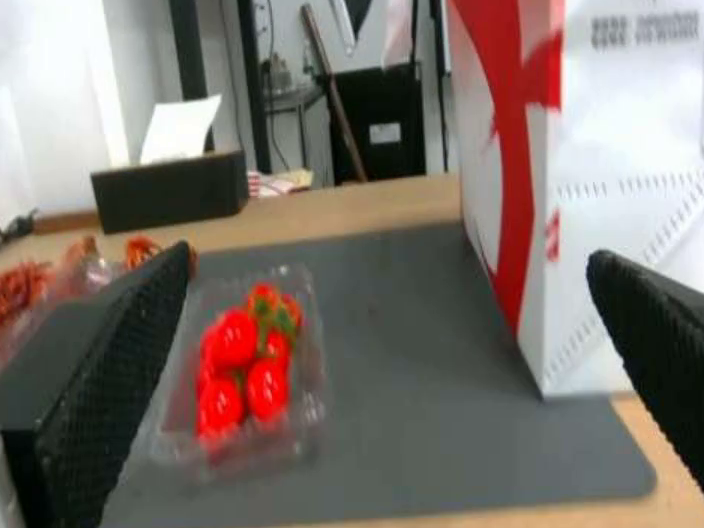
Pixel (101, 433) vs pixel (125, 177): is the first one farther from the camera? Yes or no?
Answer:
No
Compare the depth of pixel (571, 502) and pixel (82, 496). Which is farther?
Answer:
Pixel (571, 502)
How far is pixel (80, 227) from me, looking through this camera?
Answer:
0.775 m
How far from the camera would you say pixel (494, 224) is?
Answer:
0.358 m
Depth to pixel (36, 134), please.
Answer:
0.754 m
